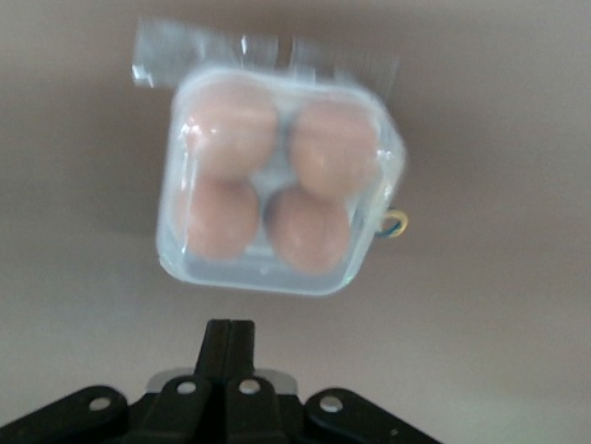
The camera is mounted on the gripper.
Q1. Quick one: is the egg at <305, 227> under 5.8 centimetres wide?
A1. yes

